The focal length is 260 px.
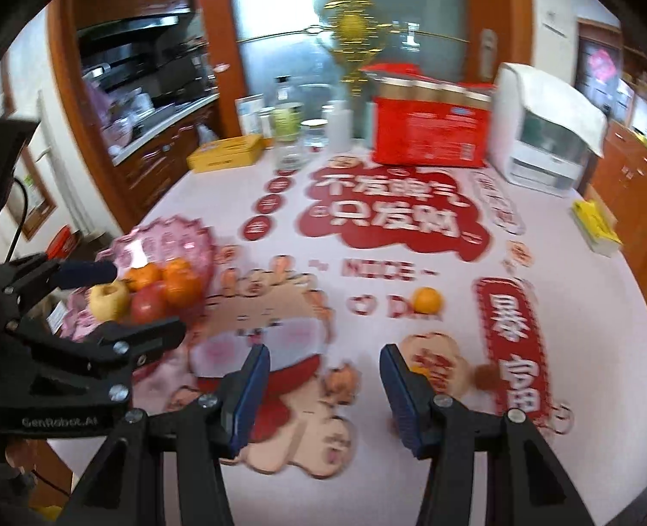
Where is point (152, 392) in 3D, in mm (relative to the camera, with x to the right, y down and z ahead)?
(-205, 150, 236)

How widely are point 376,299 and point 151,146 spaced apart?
1558 millimetres

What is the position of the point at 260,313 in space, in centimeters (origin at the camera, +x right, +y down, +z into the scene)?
(-7.6, 6.1, 30.6)

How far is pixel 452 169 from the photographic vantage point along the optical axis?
52.8 centimetres

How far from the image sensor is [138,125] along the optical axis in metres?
1.065

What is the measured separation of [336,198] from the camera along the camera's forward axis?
1.502ft

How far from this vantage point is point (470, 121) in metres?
0.448

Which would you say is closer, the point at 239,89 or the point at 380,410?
the point at 380,410

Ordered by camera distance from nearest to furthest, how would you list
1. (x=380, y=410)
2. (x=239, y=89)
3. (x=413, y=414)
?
(x=413, y=414) → (x=380, y=410) → (x=239, y=89)

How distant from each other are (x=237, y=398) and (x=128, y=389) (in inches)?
1.74

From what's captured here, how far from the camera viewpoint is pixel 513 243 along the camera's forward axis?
35.9 cm

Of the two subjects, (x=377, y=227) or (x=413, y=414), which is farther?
(x=377, y=227)

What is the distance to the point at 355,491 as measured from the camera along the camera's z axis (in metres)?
0.165

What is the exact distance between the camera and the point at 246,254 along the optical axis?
0.377m

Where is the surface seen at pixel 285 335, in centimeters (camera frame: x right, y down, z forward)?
(-4.3, 8.0, 28.4)

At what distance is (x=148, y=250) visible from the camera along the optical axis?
0.350 metres

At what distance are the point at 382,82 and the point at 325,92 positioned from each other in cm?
24.1

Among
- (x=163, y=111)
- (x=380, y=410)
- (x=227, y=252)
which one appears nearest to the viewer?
(x=380, y=410)

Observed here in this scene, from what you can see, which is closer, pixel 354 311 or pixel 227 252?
pixel 354 311

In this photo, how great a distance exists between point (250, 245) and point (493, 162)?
61.9 cm

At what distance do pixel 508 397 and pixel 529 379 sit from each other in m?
0.041

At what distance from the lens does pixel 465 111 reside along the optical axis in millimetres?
433

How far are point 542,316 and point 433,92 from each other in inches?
18.03
